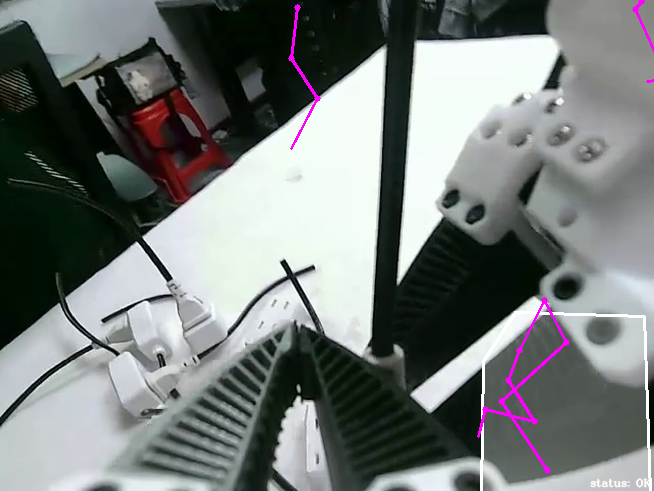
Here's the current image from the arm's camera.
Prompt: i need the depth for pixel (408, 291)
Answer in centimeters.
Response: about 15.7 cm

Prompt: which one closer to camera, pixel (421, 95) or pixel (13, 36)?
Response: pixel (13, 36)

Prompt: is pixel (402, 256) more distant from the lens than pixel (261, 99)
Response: no

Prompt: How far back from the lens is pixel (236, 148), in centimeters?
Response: about 256.3 cm

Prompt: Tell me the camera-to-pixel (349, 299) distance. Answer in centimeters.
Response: about 37.8 cm

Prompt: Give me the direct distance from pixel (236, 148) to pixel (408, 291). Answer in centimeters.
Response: about 252.5 cm

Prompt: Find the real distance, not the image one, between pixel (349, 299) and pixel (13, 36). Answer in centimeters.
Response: about 46.2 cm

